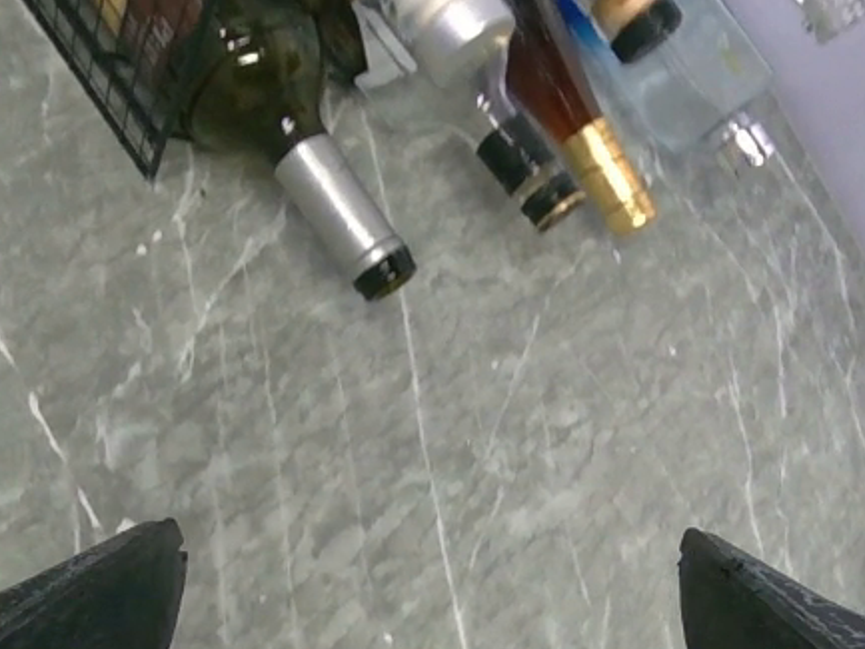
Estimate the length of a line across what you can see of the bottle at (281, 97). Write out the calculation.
Physical size ~ 6.2 cm
Edge pixels: (203, 147), (325, 71)
Size in pixels = sqrt((325 - 203)**2 + (147 - 71)**2) = 144 px
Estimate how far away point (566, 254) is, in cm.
50.3
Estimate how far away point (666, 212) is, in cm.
56.3
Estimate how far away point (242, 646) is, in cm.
34.4
